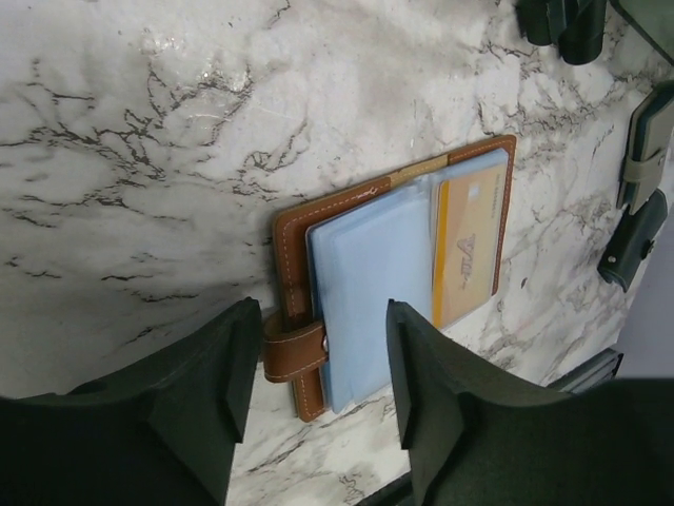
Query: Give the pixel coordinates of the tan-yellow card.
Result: (469, 247)
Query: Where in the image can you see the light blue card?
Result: (368, 284)
